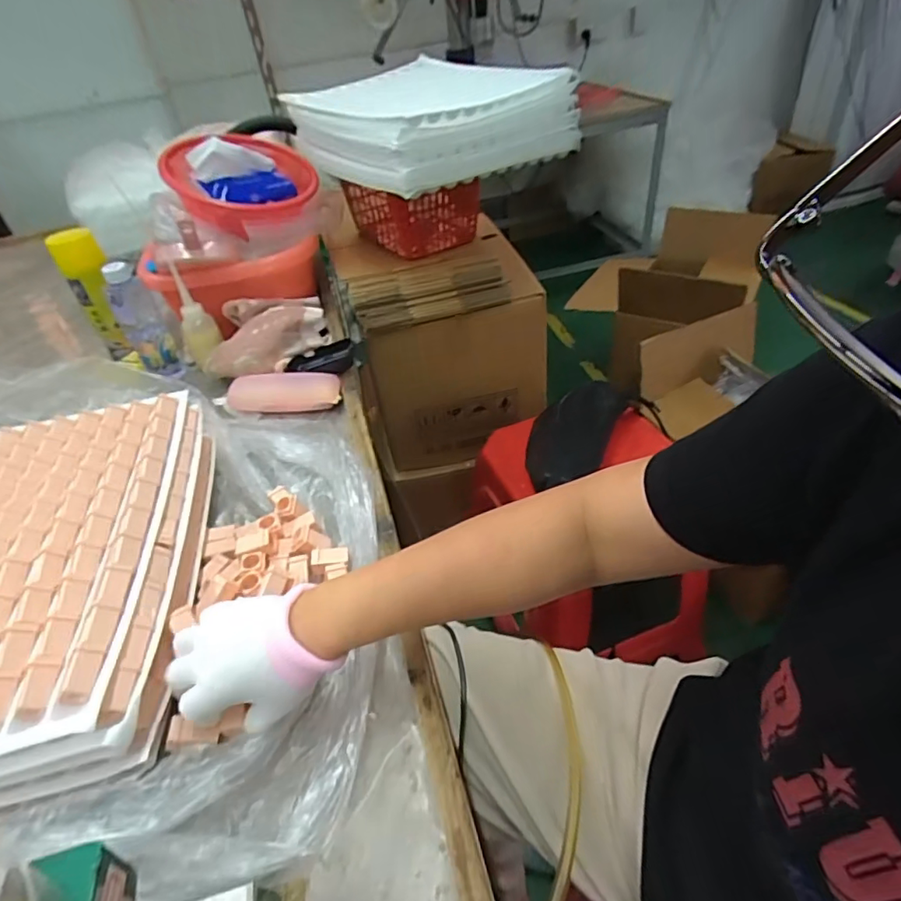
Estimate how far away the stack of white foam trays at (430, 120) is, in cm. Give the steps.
Endpoints: (300, 150), (577, 76)
True size: about 43.1 cm
Size in the image = sqrt((577 - 300)^2 + (150 - 76)^2) = 287 px
Focal length: about 540 px
Depth = focal length * true size / size in the image = 540 * 43.1 / 287 = 81.1 cm
